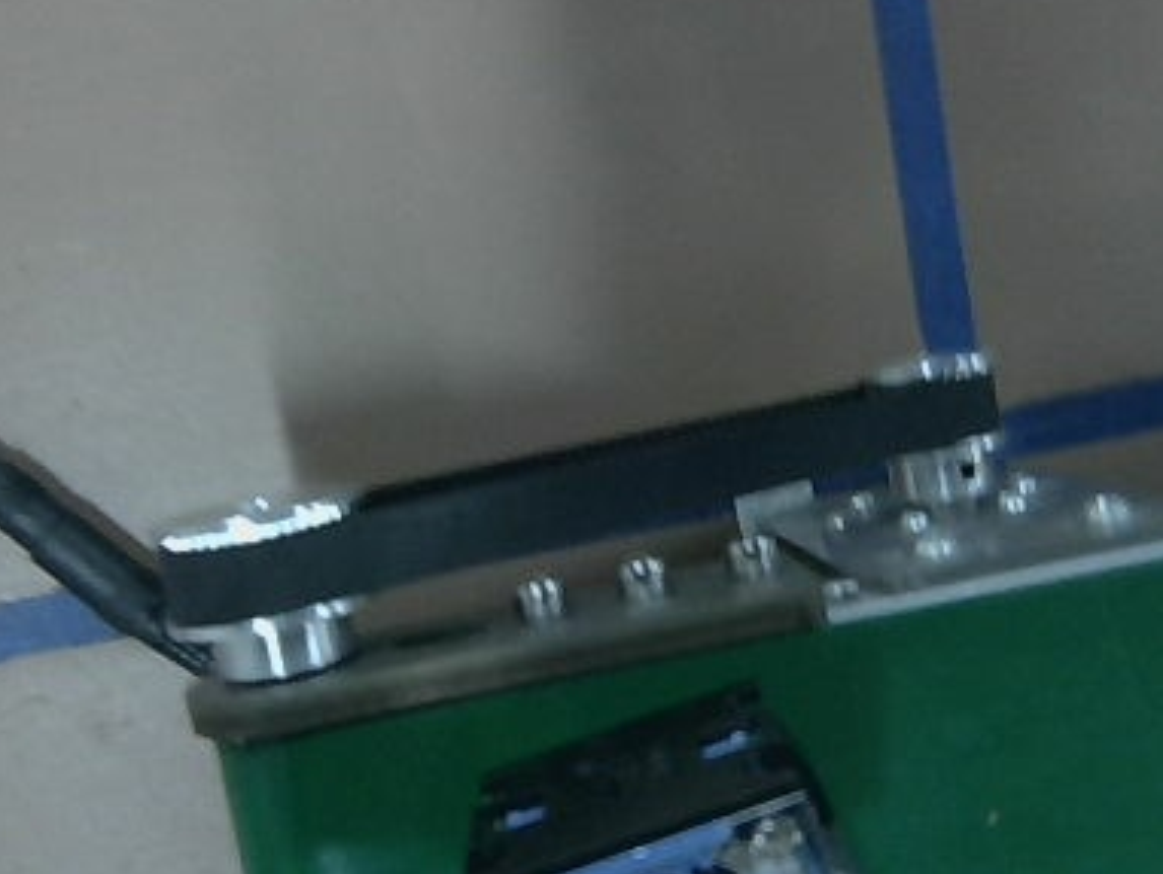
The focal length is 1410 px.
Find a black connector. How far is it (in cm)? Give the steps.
Location: (62, 534)
Edges: (52, 573), (103, 516)
Apparent size = √((103 - 52)² + (573 - 516)²) = 76 px
Actual size ≈ 1.3 cm
Depth = focal length · actual size / apparent size = 1410 · 1.3 / 76 = 24.1 cm
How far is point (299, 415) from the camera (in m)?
0.24
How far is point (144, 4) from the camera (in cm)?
23.0
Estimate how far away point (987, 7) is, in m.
0.25
